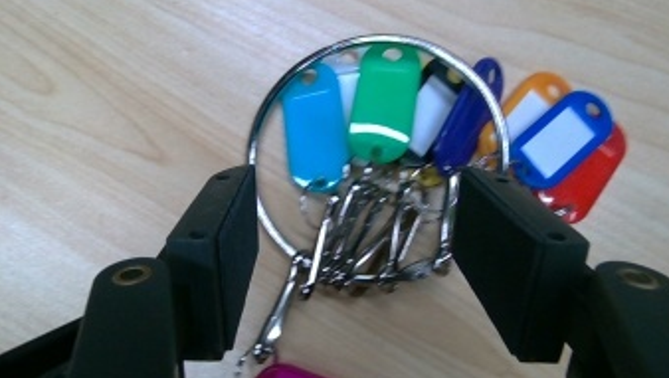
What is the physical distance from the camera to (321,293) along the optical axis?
0.488 ft

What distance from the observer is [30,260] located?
0.14m

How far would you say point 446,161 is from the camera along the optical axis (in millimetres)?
147

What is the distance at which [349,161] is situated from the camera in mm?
147

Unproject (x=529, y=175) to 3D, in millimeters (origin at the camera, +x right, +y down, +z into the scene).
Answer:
(68, -5, 152)

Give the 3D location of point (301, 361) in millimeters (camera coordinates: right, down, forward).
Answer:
(-11, 58, 145)

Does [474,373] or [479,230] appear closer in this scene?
[479,230]

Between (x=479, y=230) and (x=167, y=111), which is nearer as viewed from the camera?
(x=479, y=230)

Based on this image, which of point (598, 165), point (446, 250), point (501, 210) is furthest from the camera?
point (598, 165)

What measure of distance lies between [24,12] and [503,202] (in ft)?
0.58

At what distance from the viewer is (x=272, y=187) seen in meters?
0.15

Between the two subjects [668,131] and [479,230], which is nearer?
[479,230]

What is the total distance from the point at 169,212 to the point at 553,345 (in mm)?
121

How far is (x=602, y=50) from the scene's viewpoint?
173 millimetres

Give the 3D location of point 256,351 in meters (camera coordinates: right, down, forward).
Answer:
(-0.026, 0.054, 0.142)

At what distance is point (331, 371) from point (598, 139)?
127mm

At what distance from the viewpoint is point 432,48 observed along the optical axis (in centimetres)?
14.9

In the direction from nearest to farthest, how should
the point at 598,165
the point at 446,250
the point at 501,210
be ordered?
the point at 501,210
the point at 446,250
the point at 598,165

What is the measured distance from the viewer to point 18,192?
145 mm

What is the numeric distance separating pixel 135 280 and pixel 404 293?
0.339ft

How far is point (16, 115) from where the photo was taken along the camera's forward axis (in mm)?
149

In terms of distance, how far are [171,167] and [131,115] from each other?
2.4 cm

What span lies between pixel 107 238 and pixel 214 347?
90mm
